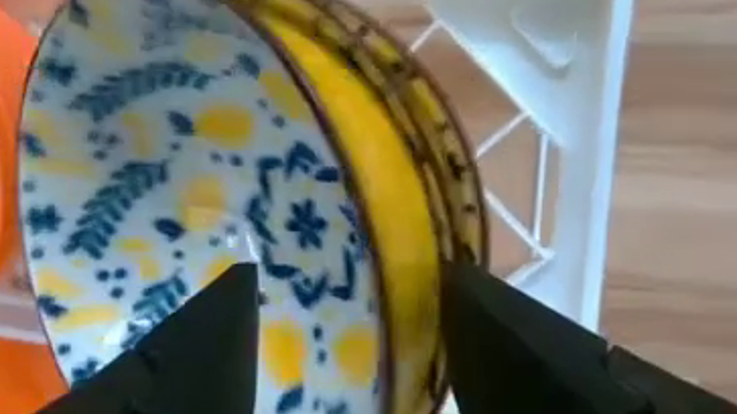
Is it false that the cream blue-and-yellow floral bowl seen at 135,72 sits right of the photo's centre? Answer: Yes.
When the cream blue-and-yellow floral bowl seen at 135,72 is dragged toward the photo's centre, which side of it trails, left or right? Answer: Left.
